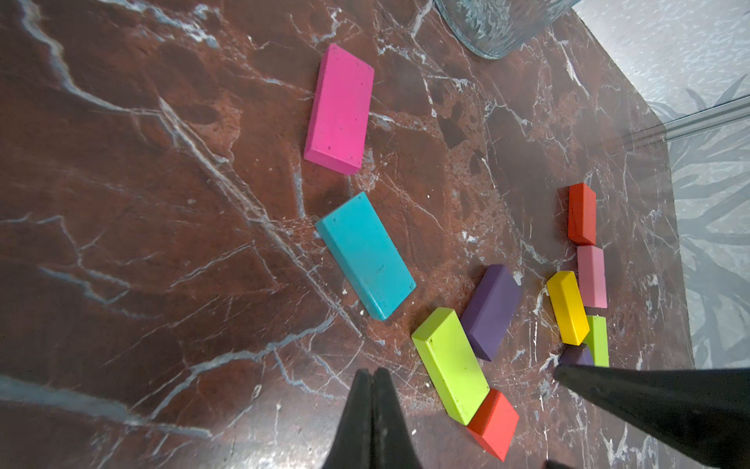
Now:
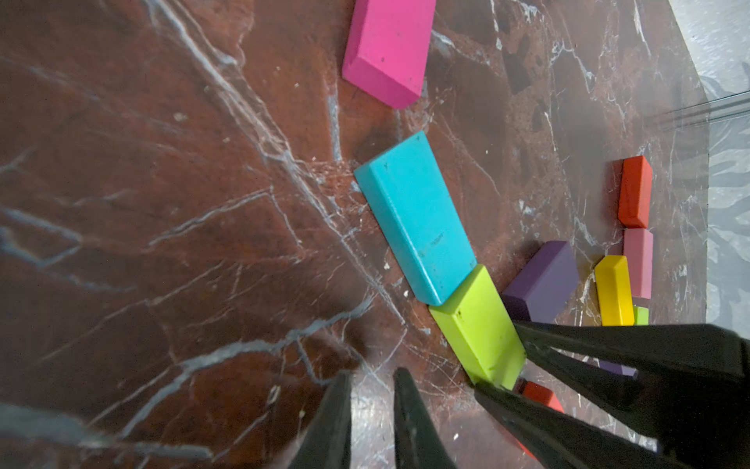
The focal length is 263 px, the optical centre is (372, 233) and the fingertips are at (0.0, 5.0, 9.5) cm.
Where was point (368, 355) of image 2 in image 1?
[331, 361]
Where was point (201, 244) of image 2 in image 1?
[205, 284]
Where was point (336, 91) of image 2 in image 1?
[299, 169]
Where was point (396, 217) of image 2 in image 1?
[345, 257]
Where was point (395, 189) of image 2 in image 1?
[343, 236]
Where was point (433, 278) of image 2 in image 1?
[378, 299]
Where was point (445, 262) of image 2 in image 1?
[387, 286]
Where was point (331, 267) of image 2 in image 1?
[299, 295]
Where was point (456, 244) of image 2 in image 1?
[396, 272]
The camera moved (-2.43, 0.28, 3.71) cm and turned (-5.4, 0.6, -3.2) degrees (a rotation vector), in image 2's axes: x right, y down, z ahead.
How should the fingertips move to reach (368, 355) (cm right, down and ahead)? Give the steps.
Match in image 1: (331, 361)
Lens distortion: small
Corrected for the turn = (331, 361) rotated by (5.4, -0.6, 3.2) degrees = (324, 329)
Shift in x = 324 − 368 = -44 px
Pixels from centre = 324 − 372 = -48 px
Depth = (focal length × move right − pixels from centre × move ahead) / shift = (263 × (-2.43) − (-48) × 3.71) / (-44) = (-639.09 − (-178.08)) / (-44) = -461.01 / (-44) = 10.5 cm
Right of the camera ≈ -0.2 cm
Down from the camera ≈ 4.5 cm
From the fingertips = (right, down, depth) − fingertips = (-0.2, 4.5, 10.5) − (0.0, 5.0, 9.5) = (-0.2, -0.5, 1.0) cm
Between the fingers? maybe
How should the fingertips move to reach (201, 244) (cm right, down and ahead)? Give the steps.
Match in image 1: (205, 284)
Lens distortion: small
Corrected for the turn = (205, 284) rotated by (5.4, -0.6, 3.2) degrees = (201, 250)
Shift in y = 250 − 244 = 6 px, too small to triangulate
Estimated depth ≈ 7.6 cm
Right of the camera = (x − centre x) × depth / focal length = (201 − 372) × 7.6 / 263 = -4.9 cm
Down from the camera = (y − centre y) × depth / focal length = (244 − 233) × 7.6 / 263 = 0.3 cm
From the fingertips = (right, down, depth) − fingertips = (-4.9, 0.3, 7.6) − (0.0, 5.0, 9.5) = (-4.9, -4.7, -1.9) cm
Between the fingers? no
